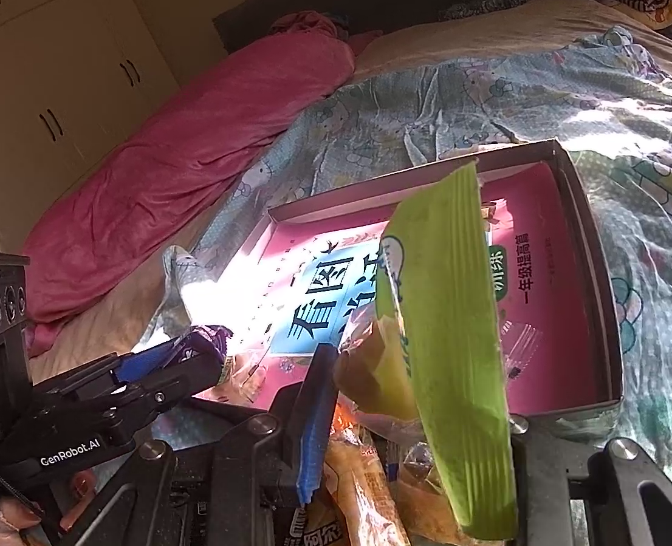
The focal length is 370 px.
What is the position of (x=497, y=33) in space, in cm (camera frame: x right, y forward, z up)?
(41.3, 78.0, 64.5)

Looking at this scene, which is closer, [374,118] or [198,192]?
[374,118]

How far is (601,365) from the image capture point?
0.140 metres

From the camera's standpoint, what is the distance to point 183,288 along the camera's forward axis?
374 mm

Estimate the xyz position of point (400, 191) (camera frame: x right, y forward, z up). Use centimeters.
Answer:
(5.8, 33.6, 7.5)

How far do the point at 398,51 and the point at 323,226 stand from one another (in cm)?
100.9

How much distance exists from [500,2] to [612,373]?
1703 millimetres

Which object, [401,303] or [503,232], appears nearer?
[401,303]

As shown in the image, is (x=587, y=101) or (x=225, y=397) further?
(x=587, y=101)

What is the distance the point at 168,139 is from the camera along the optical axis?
69.9 centimetres

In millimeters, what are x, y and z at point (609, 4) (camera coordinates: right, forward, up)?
(993, 844, 1029)

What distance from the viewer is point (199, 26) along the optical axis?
6.971ft

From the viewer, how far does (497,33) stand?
0.780 meters

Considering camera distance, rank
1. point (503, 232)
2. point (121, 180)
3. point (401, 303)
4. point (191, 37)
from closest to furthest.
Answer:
point (401, 303) → point (503, 232) → point (121, 180) → point (191, 37)

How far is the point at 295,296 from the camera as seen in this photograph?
31.7 cm

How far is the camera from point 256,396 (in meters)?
0.236

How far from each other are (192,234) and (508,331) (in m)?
0.546

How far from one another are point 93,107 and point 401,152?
2569 mm

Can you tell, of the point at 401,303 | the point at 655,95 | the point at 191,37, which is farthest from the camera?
the point at 191,37

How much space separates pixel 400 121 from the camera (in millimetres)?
521

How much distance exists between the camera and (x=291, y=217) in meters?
0.400

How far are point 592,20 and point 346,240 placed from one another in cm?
86.8

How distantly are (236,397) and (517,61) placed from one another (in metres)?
0.594
